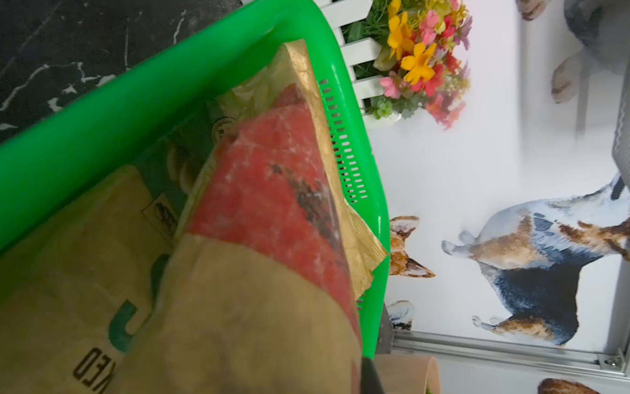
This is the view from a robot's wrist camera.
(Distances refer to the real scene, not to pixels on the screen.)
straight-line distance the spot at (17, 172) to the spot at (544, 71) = 44.0 cm.
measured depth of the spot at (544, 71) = 33.4 cm.
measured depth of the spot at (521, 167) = 40.4 cm.
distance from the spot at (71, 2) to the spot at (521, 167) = 47.8 cm.
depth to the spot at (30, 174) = 8.9 cm.
